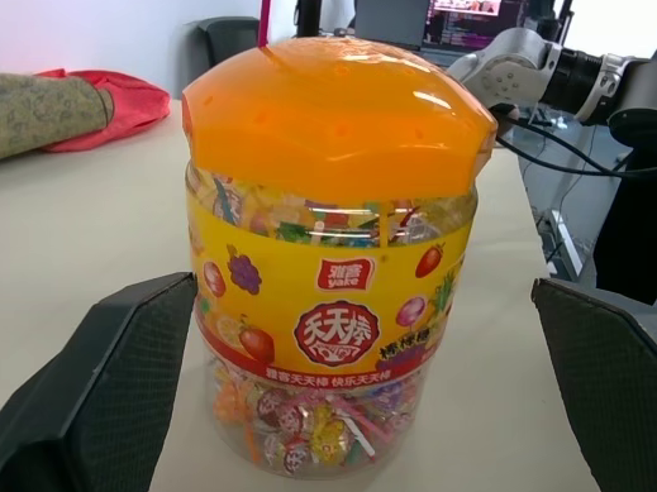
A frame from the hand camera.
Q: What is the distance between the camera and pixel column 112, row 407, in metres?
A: 0.063 m
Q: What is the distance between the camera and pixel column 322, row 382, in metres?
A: 0.196 m
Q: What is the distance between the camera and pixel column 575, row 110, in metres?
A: 0.431 m
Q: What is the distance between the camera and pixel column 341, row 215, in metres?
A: 0.166 m
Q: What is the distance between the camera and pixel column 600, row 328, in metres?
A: 0.077 m
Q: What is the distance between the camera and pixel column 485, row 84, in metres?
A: 0.441 m
